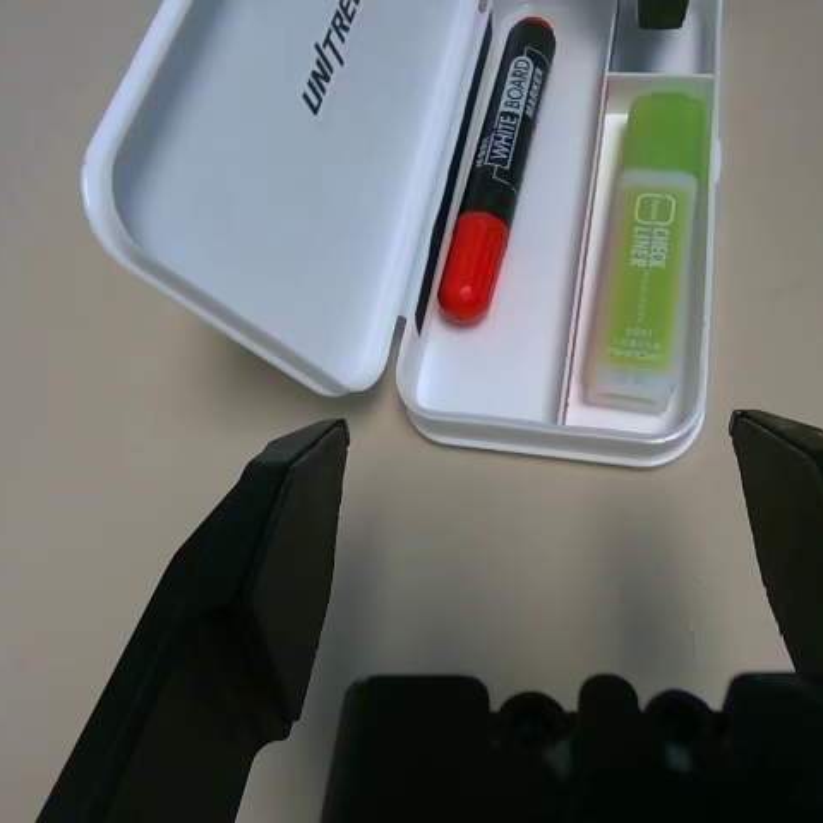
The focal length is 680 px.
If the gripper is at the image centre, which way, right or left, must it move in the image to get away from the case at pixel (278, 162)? Right
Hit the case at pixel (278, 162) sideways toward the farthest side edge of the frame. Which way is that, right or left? Right
